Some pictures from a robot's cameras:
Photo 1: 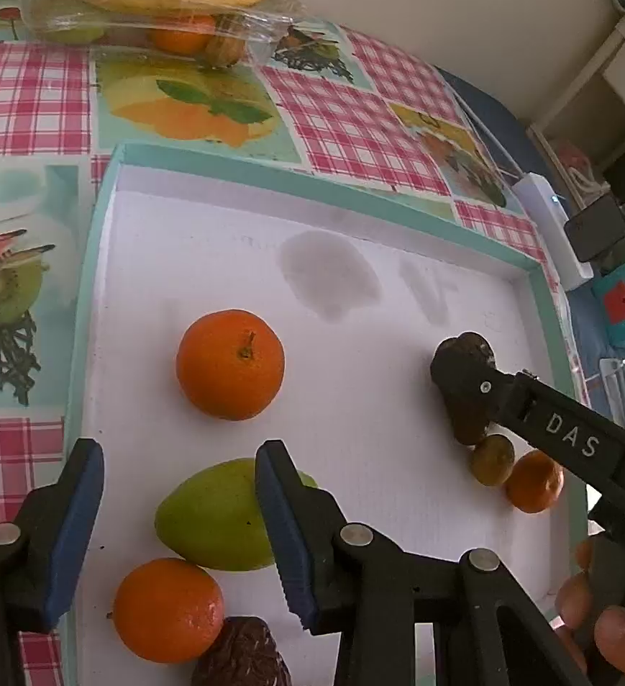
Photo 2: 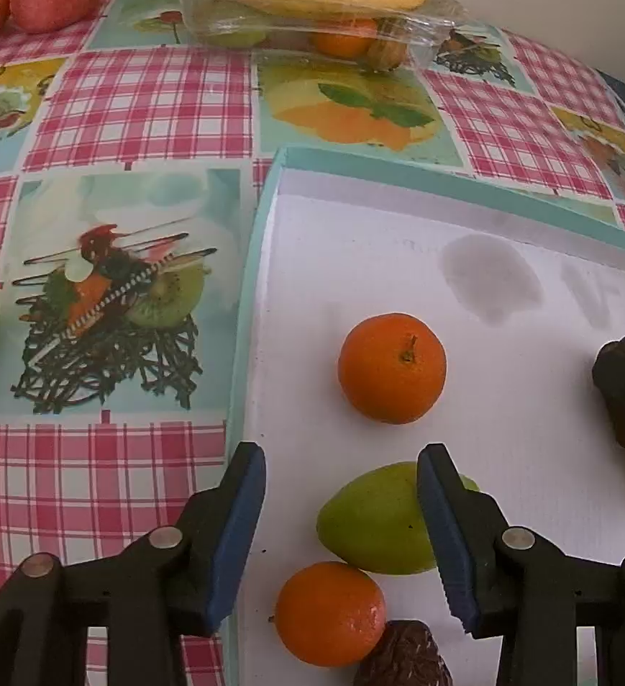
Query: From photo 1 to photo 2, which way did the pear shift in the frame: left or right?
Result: right
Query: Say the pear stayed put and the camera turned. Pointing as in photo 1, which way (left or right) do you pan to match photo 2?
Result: left
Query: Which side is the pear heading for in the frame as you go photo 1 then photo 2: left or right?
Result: right
